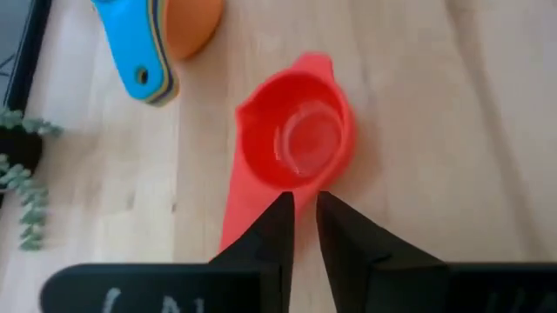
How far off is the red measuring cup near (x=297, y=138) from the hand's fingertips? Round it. Roughly 2 inches.
